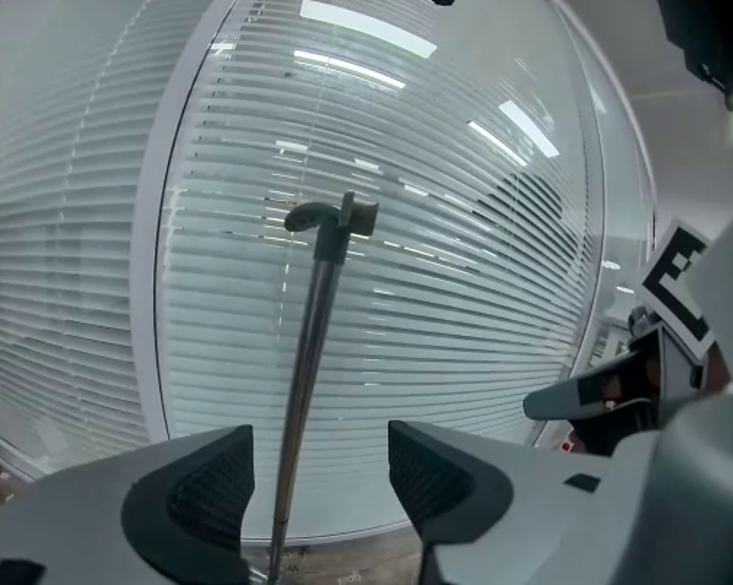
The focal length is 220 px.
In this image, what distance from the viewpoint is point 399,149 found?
10.34 inches

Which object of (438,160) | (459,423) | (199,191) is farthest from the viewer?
(459,423)

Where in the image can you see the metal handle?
[309, 368]

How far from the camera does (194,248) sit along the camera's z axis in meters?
0.194

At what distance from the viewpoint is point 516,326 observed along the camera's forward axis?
0.434 m

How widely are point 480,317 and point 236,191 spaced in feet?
1.349

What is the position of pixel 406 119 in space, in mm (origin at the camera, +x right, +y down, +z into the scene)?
(60, -230, 259)

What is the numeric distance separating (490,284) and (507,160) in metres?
0.215

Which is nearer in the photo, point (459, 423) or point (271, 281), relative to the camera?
point (271, 281)

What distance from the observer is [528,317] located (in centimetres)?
44.5

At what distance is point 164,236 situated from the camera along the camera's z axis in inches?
6.91

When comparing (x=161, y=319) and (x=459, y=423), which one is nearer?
(x=161, y=319)

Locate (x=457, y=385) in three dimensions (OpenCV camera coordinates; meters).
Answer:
(0.178, 0.174, 0.391)

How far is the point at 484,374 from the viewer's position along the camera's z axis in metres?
0.421

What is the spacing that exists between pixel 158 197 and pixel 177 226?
40mm

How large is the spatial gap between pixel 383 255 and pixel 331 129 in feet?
0.537

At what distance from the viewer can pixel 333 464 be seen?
0.318 metres

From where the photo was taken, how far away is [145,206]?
0.519ft
